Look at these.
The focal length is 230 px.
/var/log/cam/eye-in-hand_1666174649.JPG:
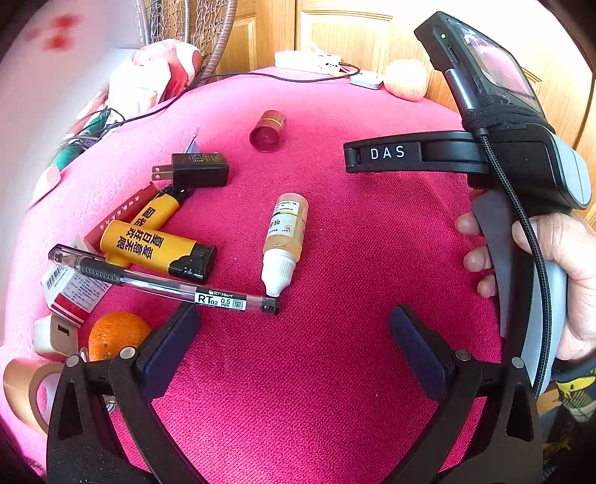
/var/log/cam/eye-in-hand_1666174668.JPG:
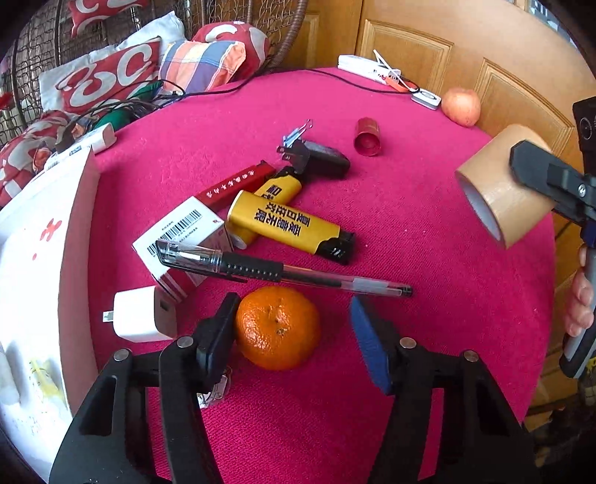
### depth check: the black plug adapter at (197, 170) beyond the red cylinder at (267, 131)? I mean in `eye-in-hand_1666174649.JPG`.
No

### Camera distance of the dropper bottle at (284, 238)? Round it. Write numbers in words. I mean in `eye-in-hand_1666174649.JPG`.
Five inches

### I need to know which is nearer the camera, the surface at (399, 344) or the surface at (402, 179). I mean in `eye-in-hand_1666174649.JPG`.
The surface at (399, 344)

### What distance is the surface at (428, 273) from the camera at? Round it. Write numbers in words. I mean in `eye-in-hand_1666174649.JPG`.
Five inches

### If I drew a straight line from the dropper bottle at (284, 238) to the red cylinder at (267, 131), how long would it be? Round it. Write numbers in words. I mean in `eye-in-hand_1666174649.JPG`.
Five inches

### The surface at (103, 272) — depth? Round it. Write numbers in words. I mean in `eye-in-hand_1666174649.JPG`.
Four inches

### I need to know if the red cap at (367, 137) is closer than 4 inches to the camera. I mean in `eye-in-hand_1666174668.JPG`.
No

